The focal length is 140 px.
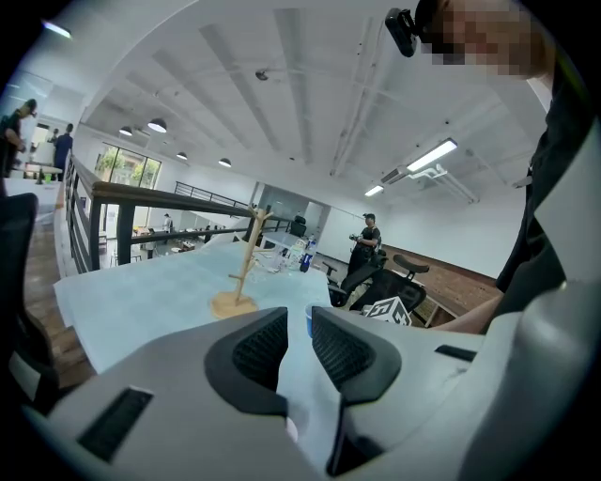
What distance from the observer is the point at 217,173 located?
563.7cm

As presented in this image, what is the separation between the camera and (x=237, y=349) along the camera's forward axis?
0.055m

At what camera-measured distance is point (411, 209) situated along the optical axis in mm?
4109

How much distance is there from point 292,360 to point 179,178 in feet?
27.020

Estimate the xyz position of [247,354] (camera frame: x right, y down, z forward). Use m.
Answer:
(-0.027, 0.063, 0.060)

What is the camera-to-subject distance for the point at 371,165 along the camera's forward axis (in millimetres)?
3967

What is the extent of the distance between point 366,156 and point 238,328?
15.565 ft

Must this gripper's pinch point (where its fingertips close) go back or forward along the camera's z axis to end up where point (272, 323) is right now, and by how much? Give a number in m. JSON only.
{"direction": "back", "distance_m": 0.026}

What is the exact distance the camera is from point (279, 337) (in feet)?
0.287

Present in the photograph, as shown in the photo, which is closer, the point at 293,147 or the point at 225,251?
the point at 225,251

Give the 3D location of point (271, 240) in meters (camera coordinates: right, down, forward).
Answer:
(-0.379, 0.064, 2.044)

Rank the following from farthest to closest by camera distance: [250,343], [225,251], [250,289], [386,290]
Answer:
1. [386,290]
2. [225,251]
3. [250,289]
4. [250,343]

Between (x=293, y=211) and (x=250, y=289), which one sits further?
(x=293, y=211)

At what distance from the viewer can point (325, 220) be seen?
5798mm

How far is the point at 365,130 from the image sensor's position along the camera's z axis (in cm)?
262.8

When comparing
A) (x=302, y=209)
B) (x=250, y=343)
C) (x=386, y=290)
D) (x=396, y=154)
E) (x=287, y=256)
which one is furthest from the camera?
(x=302, y=209)

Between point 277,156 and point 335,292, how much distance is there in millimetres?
5952

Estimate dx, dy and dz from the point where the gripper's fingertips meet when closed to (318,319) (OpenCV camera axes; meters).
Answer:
(0.007, 0.008, -0.015)

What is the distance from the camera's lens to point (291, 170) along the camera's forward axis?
5.672m

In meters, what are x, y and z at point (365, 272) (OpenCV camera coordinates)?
(0.839, 0.451, 1.631)

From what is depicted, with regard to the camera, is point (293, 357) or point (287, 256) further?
point (287, 256)

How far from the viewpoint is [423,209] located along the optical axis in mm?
3542

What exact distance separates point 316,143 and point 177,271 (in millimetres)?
4819

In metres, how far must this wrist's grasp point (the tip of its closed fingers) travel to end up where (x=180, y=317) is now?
0.414

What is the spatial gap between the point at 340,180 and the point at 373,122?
3.296m

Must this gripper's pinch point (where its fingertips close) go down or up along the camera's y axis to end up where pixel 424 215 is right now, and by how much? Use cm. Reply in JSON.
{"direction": "up", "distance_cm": 68.8}

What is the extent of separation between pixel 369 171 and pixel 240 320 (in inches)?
212.95
